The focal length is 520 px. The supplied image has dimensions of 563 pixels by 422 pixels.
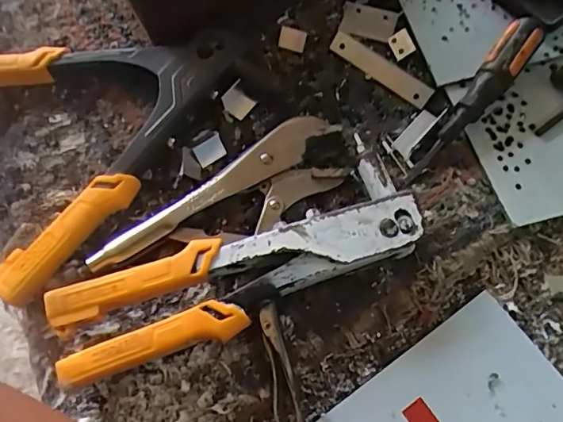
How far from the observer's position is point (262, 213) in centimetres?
36.4

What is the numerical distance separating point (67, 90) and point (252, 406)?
0.280 m

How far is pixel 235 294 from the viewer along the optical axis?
1.051 feet

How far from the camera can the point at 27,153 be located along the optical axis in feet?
1.270

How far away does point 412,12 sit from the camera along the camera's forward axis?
1.450ft

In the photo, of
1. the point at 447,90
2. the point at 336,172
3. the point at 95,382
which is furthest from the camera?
the point at 447,90

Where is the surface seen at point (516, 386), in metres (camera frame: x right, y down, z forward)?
(0.154, 0.115, 0.337)

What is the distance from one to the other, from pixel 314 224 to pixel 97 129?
0.620 ft

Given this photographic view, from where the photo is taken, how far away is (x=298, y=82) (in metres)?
0.421

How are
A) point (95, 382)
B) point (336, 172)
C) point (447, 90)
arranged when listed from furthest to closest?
1. point (447, 90)
2. point (336, 172)
3. point (95, 382)

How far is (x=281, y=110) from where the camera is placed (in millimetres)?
403

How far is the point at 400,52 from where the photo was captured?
43.1cm

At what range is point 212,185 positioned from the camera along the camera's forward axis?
1.199 feet

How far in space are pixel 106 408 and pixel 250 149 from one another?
199 millimetres

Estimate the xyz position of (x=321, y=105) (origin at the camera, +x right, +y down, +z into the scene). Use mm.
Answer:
(32, -84, 409)

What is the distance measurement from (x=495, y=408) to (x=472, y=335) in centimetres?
4.7

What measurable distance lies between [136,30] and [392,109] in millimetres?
226

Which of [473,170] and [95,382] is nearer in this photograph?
[95,382]

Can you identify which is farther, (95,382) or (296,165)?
(296,165)

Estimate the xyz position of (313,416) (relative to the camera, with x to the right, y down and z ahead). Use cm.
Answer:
(2.0, 13.1, 32.8)

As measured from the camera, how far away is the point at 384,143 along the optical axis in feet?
1.302

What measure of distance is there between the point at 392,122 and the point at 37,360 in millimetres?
308

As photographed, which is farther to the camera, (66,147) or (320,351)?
(66,147)
